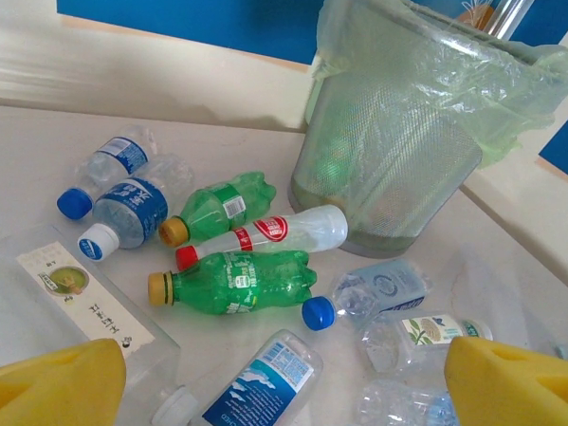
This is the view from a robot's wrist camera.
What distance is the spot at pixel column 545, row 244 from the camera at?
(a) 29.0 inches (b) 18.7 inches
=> a
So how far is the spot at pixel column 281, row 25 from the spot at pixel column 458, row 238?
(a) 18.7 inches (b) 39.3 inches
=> a
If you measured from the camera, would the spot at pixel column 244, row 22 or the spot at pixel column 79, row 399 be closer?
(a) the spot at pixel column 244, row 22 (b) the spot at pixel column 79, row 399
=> b
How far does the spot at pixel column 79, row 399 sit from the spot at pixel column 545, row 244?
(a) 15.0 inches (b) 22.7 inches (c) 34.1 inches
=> c
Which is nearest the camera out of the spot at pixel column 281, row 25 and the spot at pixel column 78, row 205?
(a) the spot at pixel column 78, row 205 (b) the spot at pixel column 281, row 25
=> a
